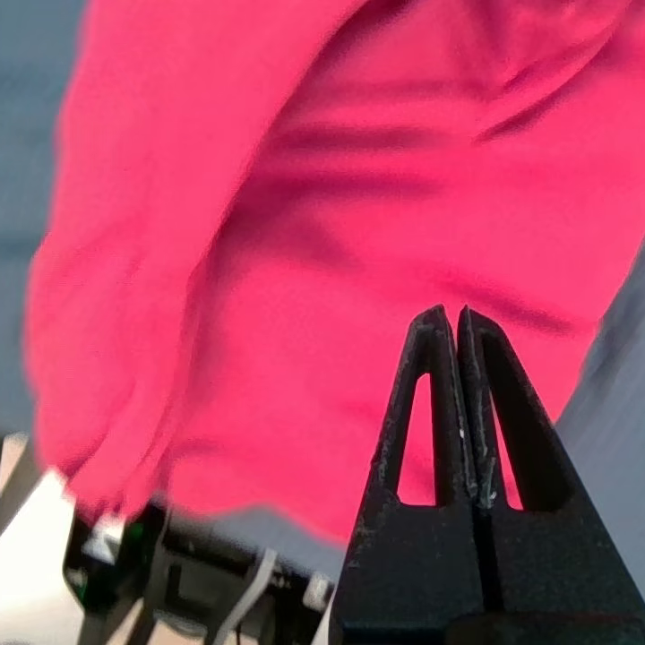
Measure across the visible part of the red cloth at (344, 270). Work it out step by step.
Actual size ≈ 18.9 cm
Edge pixels: (31, 270), (626, 270)
Size in pixels = 626 - 31 = 595 px
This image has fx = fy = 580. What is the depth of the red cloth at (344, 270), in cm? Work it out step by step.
Distance from the camera = focal length · actual size / size in pixels = 580 · 18.9 / 595 = 18.4 cm
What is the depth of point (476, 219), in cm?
17.7
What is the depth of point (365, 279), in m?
0.18
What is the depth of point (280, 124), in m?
0.17
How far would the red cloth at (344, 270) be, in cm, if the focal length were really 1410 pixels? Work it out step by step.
Distance from the camera = focal length · actual size / size in pixels = 1410 · 18.9 / 595 = 44.8 cm
